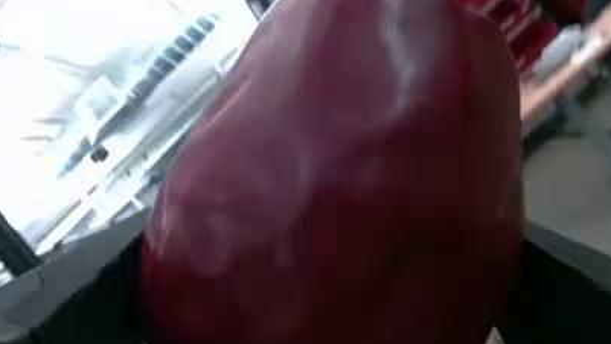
Q1. Tell me if the red fruit at (340, 175) is nearer to the camera than 0.1 ft.
A1. No

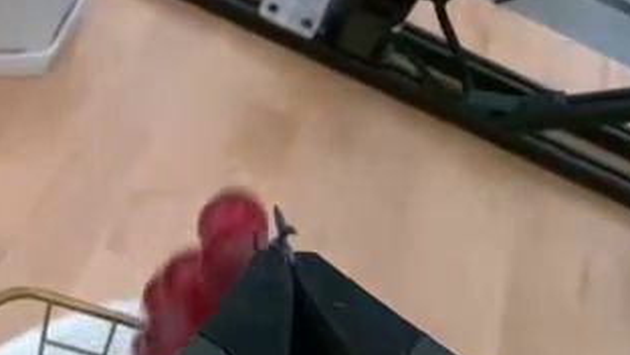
Q2. Tell me if the spot at pixel (572, 297) is nearer to the camera than 4 ft.
A2. Yes

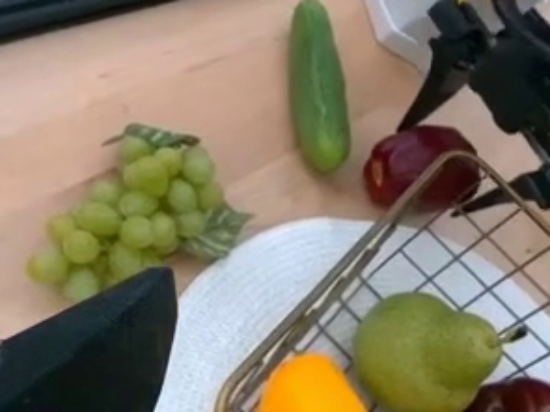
Q3. Tell me if the spot at pixel (41, 284) is nearer to the camera than 3 ft.
A3. Yes

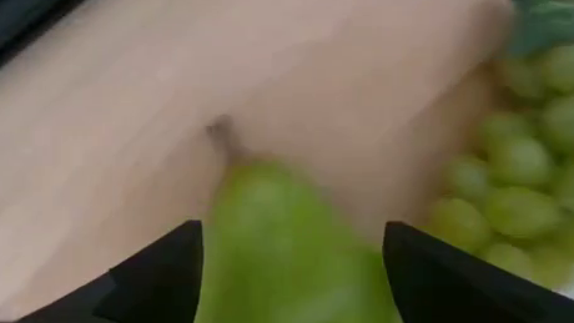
Q4. Tell me if the green pear at (288, 283) is nearer to the camera than 0.71 ft.
A4. Yes

